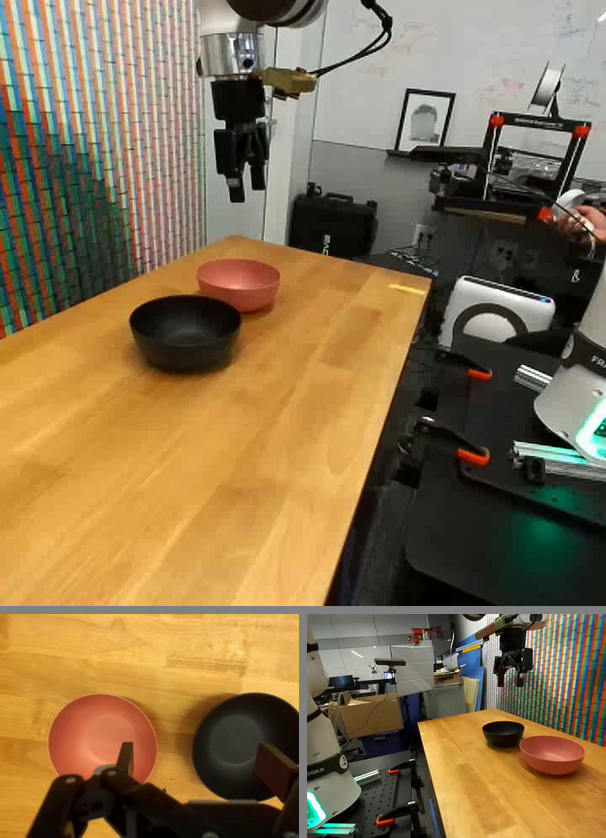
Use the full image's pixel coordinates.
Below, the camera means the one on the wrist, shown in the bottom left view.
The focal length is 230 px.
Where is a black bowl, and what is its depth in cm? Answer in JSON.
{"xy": [236, 738], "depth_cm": 40.2}
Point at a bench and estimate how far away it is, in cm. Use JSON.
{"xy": [125, 660], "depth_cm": 38.6}
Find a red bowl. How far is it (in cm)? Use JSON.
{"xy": [97, 730], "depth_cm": 41.2}
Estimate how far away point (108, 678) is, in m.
0.39
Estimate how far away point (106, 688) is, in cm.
39.7
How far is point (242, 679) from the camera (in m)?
0.38
